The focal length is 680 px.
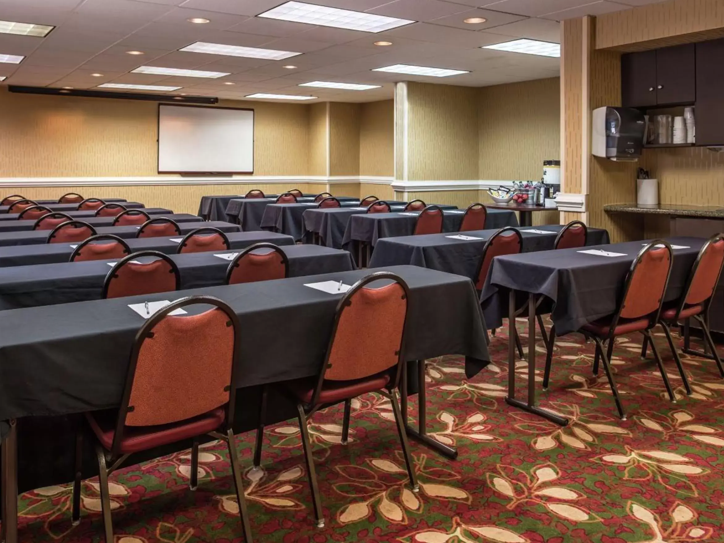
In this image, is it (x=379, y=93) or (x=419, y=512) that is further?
(x=379, y=93)

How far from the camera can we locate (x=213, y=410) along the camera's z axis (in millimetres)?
2332

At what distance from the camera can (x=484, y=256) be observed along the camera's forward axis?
487cm

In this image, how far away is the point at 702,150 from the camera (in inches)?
245

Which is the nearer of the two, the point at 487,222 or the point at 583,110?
the point at 583,110

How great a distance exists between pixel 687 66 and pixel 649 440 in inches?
149

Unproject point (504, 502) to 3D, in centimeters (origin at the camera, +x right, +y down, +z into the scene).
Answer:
(57, 92, 273)

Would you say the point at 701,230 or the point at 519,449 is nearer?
the point at 519,449

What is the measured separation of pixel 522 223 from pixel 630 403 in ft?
19.9

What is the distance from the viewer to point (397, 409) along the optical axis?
281 cm

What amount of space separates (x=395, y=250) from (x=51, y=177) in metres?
9.45

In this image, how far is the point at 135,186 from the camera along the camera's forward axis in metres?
13.2

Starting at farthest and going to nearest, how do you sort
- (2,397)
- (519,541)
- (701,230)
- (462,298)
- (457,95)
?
(457,95)
(701,230)
(462,298)
(519,541)
(2,397)

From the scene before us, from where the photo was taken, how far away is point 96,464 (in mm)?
2564

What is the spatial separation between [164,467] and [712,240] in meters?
3.27

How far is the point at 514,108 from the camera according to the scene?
1163 cm

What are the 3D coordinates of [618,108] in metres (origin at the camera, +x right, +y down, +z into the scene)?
(2.24, -1.42, 6.03)

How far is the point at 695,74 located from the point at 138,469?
17.6ft

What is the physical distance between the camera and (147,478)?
2893mm

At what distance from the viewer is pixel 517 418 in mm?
3671

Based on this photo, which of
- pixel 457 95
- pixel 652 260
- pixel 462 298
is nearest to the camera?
pixel 462 298

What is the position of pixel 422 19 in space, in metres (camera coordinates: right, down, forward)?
(0.58, -2.44, 6.60)

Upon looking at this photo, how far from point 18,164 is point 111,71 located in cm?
344
